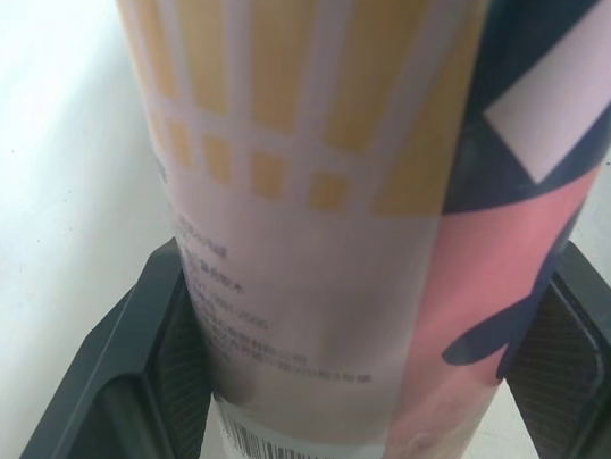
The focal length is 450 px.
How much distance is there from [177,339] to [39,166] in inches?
5.59

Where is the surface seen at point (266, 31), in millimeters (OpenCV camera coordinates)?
(-4, -19, 42)

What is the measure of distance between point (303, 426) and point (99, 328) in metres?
0.031

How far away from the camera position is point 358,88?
4.3 cm

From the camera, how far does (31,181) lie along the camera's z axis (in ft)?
0.547

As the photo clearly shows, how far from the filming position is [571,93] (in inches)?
1.78

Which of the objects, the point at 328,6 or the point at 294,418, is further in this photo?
the point at 294,418

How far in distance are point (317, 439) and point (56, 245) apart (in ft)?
0.415

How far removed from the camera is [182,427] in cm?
6.4

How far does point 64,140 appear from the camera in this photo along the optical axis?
17.5 cm

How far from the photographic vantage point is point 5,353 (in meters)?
0.136

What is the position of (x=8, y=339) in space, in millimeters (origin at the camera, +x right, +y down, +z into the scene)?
(-92, 34, 138)

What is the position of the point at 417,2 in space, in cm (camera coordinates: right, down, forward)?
(1.0, -2.0, 3.8)

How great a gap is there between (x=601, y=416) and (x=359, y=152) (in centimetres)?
4.8

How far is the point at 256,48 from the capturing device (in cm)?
4.4

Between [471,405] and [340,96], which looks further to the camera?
[471,405]

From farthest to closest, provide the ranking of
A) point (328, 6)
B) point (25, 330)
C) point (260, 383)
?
1. point (25, 330)
2. point (260, 383)
3. point (328, 6)

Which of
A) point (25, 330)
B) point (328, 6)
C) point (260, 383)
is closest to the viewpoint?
point (328, 6)

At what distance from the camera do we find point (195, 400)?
68 millimetres

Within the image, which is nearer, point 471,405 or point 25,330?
point 471,405

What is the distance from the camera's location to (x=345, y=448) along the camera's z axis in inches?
2.47
